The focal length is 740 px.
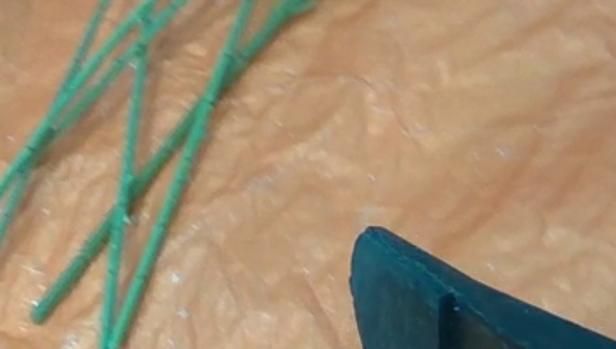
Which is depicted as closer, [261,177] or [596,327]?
[596,327]

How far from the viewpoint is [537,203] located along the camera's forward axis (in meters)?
0.259

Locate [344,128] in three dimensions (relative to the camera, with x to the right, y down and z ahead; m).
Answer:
(0.012, -0.018, 0.296)

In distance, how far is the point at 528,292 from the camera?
247 mm

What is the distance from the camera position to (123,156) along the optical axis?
1.013 ft

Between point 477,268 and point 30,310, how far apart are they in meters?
0.178

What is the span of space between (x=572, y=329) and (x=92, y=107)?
0.273 metres

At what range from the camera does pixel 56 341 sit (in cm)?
29.2

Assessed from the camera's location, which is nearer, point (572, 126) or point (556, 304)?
point (556, 304)

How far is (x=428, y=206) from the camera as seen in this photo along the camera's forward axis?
10.77 inches

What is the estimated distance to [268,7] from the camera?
12.97 inches

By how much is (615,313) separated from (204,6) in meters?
0.207

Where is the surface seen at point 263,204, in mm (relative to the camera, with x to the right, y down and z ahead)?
(-19, 11, 290)

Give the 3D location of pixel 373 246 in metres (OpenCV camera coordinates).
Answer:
(0.011, 0.013, 0.137)

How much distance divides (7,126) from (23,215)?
1.91 inches

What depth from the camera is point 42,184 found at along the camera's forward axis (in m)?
0.321

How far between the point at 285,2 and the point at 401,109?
70mm

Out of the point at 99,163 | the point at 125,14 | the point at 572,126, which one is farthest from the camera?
the point at 125,14

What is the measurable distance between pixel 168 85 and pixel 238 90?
0.035 meters

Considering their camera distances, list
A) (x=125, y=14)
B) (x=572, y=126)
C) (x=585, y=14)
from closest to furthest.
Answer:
1. (x=572, y=126)
2. (x=585, y=14)
3. (x=125, y=14)

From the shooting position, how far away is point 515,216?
26.0 cm

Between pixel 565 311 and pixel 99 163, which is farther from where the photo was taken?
pixel 99 163

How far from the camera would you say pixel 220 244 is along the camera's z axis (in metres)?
0.288
